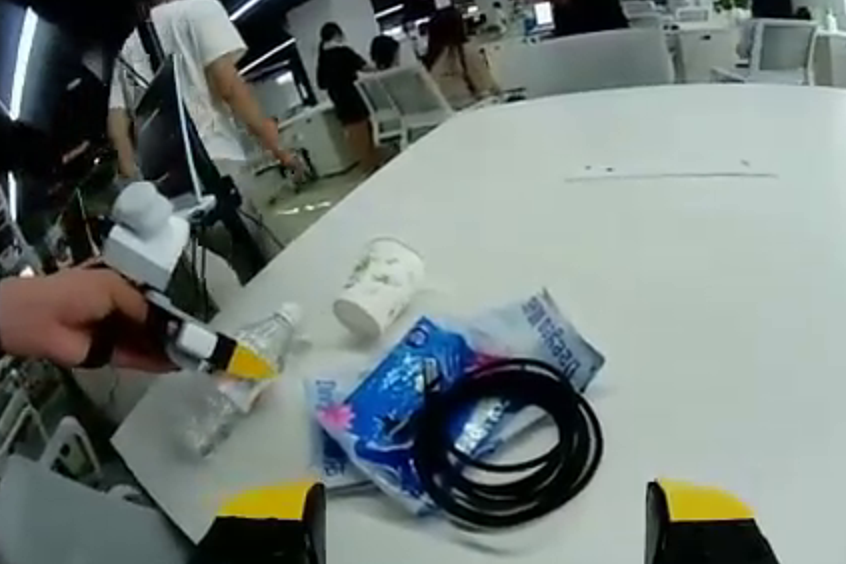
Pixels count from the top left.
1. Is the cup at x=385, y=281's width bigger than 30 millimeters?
Yes.
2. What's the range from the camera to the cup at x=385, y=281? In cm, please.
38.1 centimeters.
